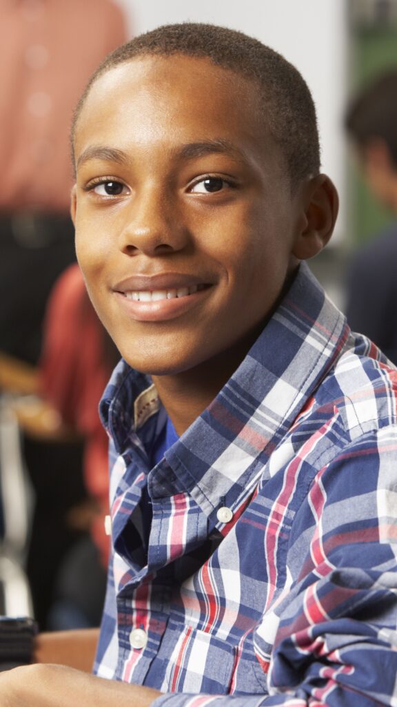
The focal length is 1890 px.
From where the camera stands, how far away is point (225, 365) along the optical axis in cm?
165

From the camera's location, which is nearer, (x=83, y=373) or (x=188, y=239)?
(x=188, y=239)

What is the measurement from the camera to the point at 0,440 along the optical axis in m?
4.99

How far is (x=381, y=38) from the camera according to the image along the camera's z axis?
8.00 m

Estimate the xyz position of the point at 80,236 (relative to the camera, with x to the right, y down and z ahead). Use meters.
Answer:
(-0.10, -0.10, 1.67)

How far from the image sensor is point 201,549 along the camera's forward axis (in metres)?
1.58

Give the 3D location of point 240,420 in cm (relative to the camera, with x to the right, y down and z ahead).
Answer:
(4, 6, 159)

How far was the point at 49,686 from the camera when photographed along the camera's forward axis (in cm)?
140

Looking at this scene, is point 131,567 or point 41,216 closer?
point 131,567

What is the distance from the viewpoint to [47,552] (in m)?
5.43

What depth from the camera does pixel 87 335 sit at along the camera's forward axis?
173 inches

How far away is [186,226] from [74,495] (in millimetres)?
4124

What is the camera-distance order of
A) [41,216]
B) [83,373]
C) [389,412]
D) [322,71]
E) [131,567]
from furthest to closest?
[322,71], [41,216], [83,373], [131,567], [389,412]

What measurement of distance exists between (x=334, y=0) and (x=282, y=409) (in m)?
6.45

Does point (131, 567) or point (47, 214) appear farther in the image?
point (47, 214)

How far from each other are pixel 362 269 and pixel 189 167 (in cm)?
304

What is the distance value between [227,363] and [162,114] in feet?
0.85

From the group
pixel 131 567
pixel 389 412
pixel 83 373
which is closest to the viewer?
pixel 389 412

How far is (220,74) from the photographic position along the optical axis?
154 cm

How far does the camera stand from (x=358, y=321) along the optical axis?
4.49 m

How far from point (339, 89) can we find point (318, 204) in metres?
6.30

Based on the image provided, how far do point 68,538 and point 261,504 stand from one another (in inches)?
159

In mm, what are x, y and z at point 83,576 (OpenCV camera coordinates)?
(-235, 453, 3856)
